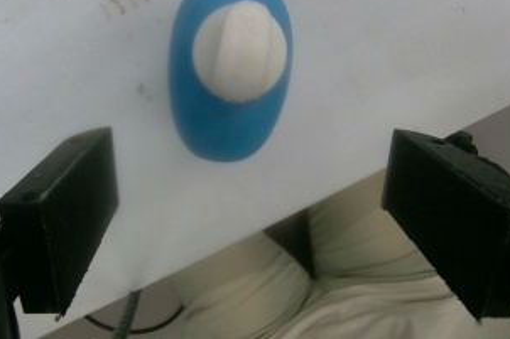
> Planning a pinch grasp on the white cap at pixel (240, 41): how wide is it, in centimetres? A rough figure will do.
3
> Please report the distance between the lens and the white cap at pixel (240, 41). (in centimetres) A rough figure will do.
12
